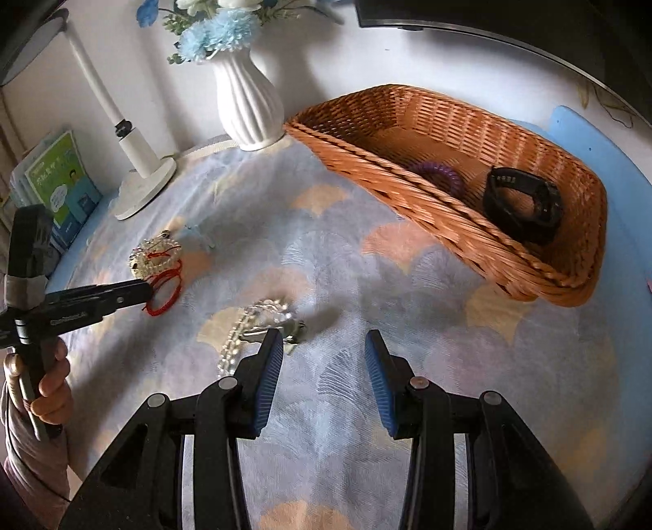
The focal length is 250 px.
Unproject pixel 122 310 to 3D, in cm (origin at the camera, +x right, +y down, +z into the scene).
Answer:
(-22.8, 4.4, 20.9)

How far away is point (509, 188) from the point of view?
17.5cm

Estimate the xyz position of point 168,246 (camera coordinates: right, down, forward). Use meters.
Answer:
(-0.175, -0.028, 0.240)

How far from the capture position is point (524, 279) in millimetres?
90

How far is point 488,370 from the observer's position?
121mm

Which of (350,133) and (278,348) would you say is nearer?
(278,348)

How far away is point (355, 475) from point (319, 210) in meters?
0.21

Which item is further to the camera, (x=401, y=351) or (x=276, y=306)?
(x=276, y=306)

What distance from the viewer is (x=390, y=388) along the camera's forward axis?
7.5 cm

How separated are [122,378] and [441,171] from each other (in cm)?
34.8

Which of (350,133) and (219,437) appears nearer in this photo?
(219,437)

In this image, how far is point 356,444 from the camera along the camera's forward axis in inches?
4.52

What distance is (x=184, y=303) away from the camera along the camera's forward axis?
0.648ft

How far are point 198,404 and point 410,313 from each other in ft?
0.44

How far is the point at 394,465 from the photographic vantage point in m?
0.10

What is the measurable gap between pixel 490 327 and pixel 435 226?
0.08 metres

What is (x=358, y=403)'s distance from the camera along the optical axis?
0.423 ft
